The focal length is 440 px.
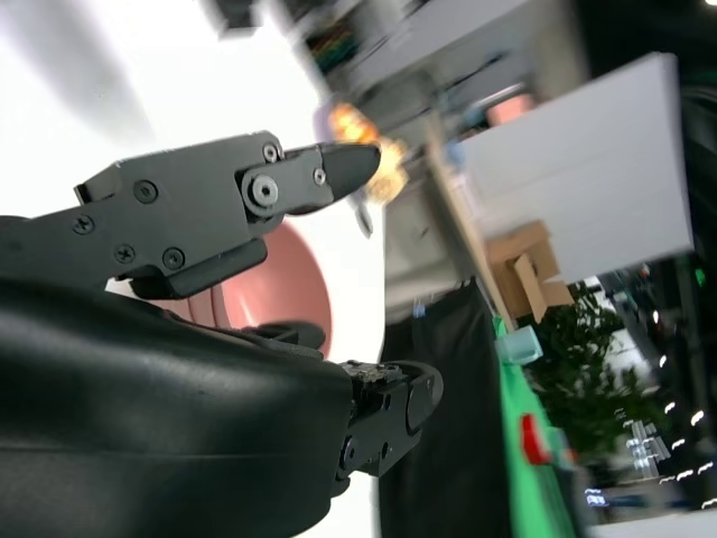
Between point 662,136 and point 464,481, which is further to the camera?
point 662,136

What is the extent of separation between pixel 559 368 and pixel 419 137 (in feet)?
7.823

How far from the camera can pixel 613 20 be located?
3.293m

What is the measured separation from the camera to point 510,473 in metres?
0.777

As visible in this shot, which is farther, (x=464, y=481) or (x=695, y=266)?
(x=695, y=266)

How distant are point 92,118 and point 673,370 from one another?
16.428ft

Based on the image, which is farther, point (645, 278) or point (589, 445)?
point (645, 278)

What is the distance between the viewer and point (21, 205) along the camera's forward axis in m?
0.236

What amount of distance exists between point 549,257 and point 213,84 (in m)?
1.909

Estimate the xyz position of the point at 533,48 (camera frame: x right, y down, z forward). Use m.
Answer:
(1.372, -1.780, 3.492)

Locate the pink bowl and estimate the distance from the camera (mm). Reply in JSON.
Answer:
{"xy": [294, 280], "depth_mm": 374}

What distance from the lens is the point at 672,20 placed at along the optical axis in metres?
3.187

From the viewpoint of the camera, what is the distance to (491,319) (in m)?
1.106

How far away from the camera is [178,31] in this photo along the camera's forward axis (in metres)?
0.465

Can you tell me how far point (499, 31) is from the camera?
3.465 m

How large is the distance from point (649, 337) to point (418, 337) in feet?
12.689

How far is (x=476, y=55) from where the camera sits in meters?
3.566

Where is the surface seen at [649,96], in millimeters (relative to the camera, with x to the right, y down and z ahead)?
(1106, -674, 1681)
